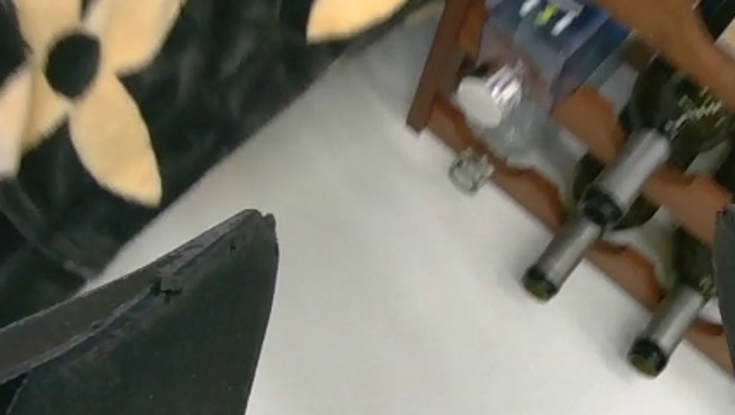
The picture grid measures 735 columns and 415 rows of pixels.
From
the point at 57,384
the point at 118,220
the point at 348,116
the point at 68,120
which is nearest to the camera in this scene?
the point at 57,384

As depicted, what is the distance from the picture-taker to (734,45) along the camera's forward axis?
0.465 m

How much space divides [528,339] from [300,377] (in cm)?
16.5

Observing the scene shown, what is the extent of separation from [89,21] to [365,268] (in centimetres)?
26.5

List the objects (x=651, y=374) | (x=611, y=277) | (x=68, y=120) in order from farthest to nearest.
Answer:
(x=611, y=277) → (x=651, y=374) → (x=68, y=120)

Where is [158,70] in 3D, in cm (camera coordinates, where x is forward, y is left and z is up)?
(41.0, 10.7, 7.3)

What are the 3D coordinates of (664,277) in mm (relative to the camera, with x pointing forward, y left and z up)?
(561, -232, -56)

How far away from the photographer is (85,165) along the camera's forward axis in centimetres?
40.8

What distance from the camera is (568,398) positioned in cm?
53.7

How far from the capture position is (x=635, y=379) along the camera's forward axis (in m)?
0.549

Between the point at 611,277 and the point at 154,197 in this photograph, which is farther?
the point at 611,277

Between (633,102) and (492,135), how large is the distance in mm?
132

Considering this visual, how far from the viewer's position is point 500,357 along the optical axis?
54.6 centimetres

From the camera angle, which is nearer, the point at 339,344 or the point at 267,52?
the point at 267,52

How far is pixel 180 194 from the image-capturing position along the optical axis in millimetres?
451

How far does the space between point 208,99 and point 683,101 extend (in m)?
0.299

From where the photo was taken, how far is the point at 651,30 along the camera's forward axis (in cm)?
39.6

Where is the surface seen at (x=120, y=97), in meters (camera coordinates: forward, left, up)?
(0.404, 0.123, 0.057)

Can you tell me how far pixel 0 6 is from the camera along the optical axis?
365 millimetres

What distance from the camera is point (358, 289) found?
0.558 metres

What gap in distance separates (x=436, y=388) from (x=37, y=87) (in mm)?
312

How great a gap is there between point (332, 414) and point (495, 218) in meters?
0.193

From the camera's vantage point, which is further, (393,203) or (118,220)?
(393,203)
